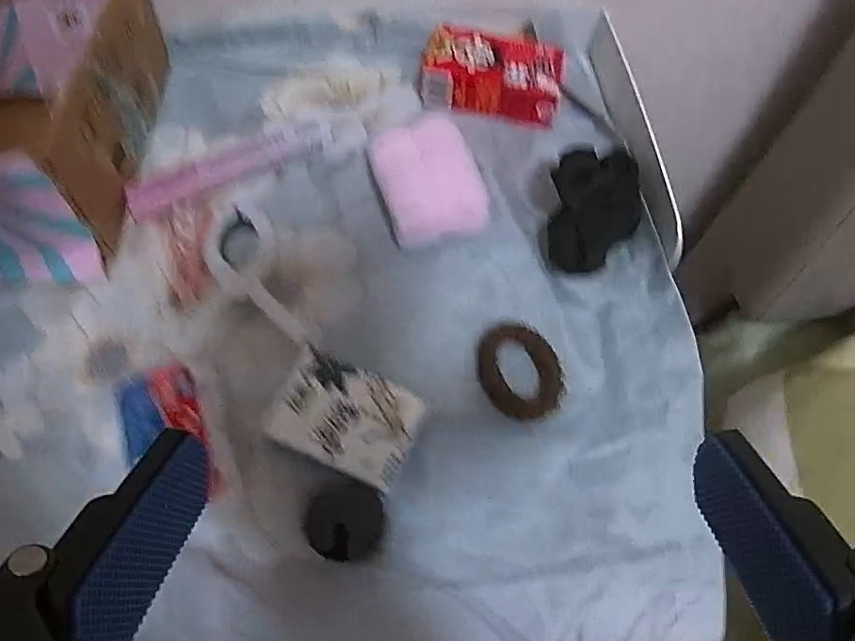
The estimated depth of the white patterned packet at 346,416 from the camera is 24 centimeters.
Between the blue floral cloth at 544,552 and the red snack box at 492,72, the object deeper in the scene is the red snack box.
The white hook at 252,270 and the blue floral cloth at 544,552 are 21 centimeters apart.
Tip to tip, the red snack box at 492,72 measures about 9 centimeters.
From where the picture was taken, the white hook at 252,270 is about 30 centimeters away.
